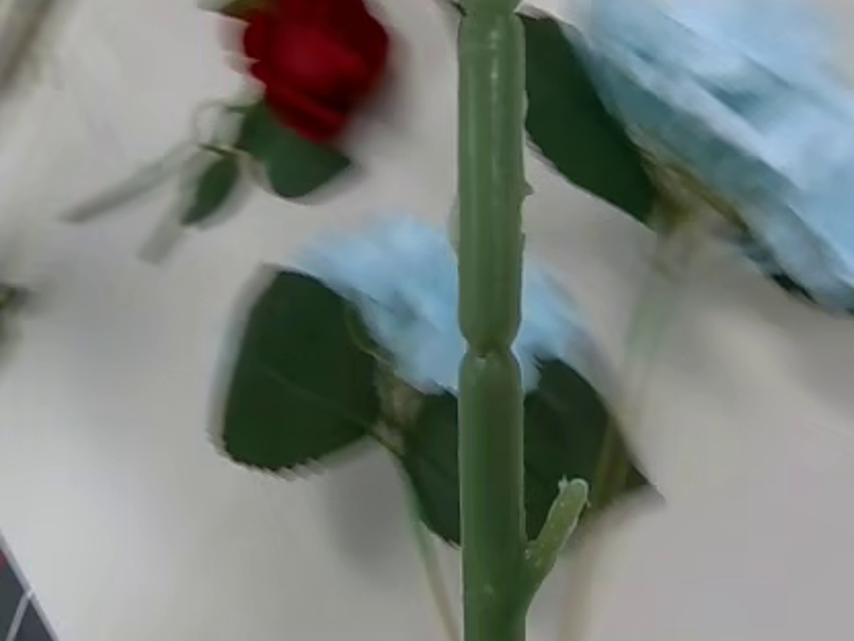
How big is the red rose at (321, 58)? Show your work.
True size ≈ 7.0 cm
Edges: (265, 3), (364, 101)
Size in the image = √((364 − 265)² + (101 − 3)²) = 139 px
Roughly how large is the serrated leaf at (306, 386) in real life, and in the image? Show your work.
True size ≈ 8.0 cm
Edges: (280, 469), (335, 294)
Size in the image = √((335 − 280)² + (469 − 294)²) = 183 px
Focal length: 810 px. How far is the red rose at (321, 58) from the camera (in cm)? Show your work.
Depth = focal length × true size / size in the image = 810 × 7.0 / 139 = 40.8 cm
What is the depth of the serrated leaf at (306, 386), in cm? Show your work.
Depth = focal length × true size / size in the image = 810 × 8.0 / 183 = 35.4 cm
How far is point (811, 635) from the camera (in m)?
0.293
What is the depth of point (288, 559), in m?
0.427
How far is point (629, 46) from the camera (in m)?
0.280
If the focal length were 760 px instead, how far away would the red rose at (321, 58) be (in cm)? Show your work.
Depth = focal length × true size / size in the image = 760 × 7.0 / 139 = 38.3 cm
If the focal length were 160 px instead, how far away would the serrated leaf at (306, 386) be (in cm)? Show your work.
Depth = focal length × true size / size in the image = 160 × 8.0 / 183 = 7.0 cm
